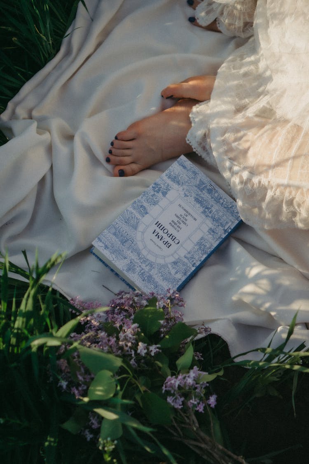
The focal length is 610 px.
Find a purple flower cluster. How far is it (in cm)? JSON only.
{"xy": [129, 349], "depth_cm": 86.7}
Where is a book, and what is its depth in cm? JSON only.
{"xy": [168, 230], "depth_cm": 106.1}
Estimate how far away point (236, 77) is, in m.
1.023
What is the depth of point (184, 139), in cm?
108.7
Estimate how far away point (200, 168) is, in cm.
110.4
